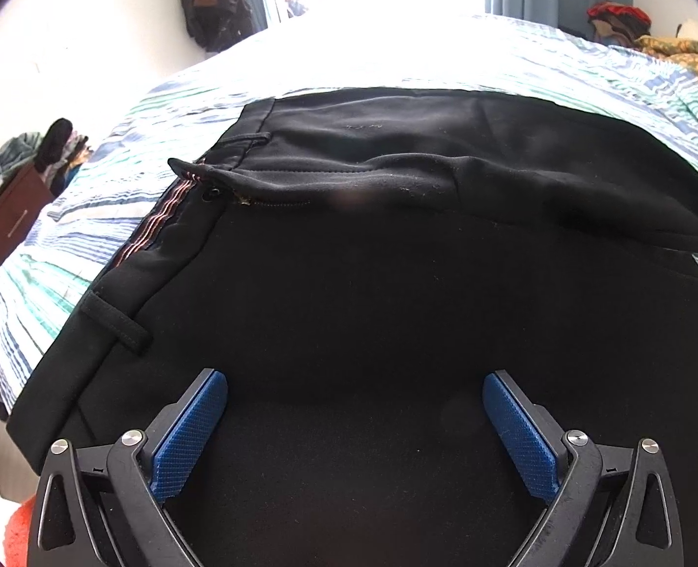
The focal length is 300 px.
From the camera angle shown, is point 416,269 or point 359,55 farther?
point 359,55

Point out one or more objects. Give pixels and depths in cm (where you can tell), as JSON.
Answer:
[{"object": "zipper", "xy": [269, 201], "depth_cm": 15.5}, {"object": "brown drawer chest", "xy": [9, 217]}]

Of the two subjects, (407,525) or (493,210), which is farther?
(493,210)

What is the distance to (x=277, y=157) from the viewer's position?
18.2 cm

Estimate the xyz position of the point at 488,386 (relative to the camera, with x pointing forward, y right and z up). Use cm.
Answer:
(9.7, 5.1, -3.7)

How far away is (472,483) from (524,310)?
7.4cm

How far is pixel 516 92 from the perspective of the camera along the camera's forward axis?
255 mm

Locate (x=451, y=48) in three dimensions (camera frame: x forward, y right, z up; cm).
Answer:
(40.2, 18.2, 42.6)

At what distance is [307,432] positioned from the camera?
9.6 centimetres

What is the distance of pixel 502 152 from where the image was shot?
17.7cm

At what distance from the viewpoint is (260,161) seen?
0.599ft

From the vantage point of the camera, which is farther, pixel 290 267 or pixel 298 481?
pixel 290 267

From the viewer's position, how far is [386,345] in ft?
0.36

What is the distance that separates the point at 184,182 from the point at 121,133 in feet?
1.32

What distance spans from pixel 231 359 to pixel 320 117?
196 mm

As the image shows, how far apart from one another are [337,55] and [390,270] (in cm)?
45.8

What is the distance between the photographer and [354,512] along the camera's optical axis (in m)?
0.08

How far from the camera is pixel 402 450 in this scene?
0.296 ft
